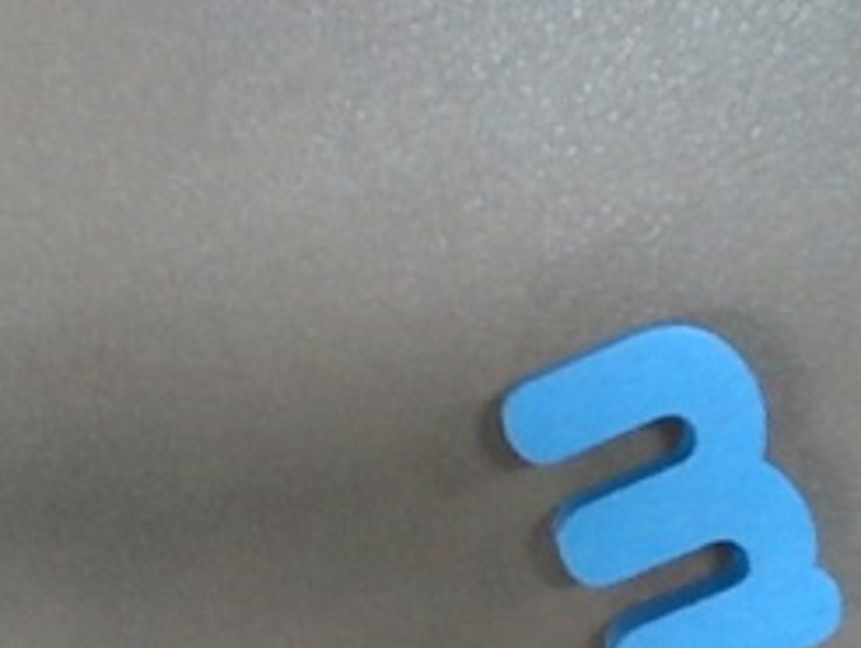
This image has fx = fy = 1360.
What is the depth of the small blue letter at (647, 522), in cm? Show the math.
Physical size ≈ 2.2 cm
Opposite edges: (565, 559), (770, 468)
Apparent size = √((770 − 565)² + (559 − 468)²) = 224 px
Distance from the camera = focal length × physical size ÷ apparent size = 1360 × 2.2 ÷ 224 = 13.4 cm
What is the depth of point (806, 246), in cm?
13.4
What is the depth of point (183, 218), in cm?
13.6
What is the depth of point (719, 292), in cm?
13.5
